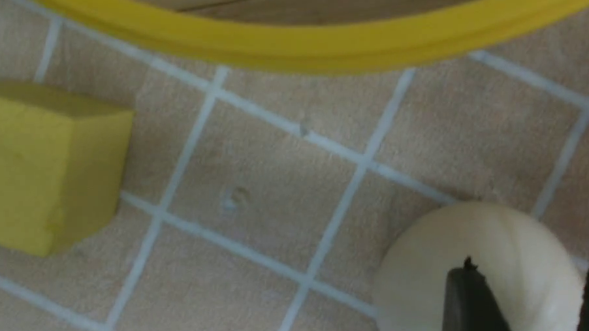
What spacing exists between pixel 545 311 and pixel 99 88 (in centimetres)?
13.1

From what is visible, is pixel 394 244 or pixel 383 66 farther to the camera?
pixel 394 244

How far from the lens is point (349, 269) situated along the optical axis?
168 millimetres

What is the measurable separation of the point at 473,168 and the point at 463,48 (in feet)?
0.209

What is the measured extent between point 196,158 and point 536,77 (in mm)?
94

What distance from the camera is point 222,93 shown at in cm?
16.6

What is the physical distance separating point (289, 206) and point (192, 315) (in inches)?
1.74

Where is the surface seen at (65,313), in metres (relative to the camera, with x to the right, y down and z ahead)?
(-0.069, 0.045, 0.180)

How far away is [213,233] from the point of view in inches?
6.75

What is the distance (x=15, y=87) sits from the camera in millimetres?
155

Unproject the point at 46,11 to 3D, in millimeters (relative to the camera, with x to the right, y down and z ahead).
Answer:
(-70, -44, 169)

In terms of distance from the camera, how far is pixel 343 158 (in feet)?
0.537

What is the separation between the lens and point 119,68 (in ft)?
0.554

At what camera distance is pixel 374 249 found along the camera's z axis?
16.6 cm

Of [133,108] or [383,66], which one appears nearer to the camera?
[383,66]

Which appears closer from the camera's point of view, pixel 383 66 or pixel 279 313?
pixel 383 66

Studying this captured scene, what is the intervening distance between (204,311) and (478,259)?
8.0 centimetres

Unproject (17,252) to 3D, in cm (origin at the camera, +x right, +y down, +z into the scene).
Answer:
(-8.3, 2.6, 18.0)

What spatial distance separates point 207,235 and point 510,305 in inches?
3.30

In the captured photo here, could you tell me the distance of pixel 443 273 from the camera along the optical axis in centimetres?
14.4

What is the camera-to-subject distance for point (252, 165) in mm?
168
